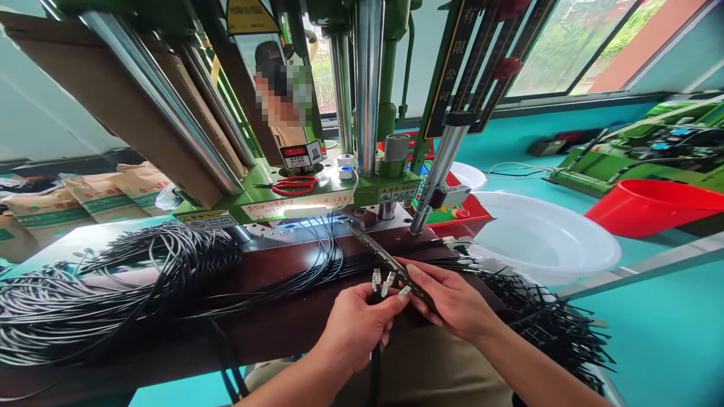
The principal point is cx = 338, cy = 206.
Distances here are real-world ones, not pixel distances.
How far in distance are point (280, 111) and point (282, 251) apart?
0.36 meters

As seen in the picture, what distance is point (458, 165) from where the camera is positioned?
1.22 metres

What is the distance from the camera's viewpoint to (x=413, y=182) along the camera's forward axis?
34.7 centimetres

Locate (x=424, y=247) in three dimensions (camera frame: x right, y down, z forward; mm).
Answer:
(175, 112, 370)

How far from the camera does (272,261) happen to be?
382 millimetres

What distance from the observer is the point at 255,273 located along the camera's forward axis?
0.36 metres

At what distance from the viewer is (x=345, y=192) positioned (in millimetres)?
334

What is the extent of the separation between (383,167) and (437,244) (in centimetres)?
23.8

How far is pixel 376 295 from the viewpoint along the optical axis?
25.7 centimetres

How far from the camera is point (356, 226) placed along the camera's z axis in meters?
0.34

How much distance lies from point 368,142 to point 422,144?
0.10 m

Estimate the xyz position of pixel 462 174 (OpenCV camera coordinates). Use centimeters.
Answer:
(82.5, -27.7, 120.4)

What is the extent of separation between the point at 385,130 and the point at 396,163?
10.4 cm

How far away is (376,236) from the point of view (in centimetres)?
42.2

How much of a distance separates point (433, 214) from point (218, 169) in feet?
1.77

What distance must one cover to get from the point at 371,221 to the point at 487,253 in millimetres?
565

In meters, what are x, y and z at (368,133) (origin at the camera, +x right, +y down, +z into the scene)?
(0.049, -0.157, 0.296)

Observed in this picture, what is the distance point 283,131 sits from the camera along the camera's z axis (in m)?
0.31
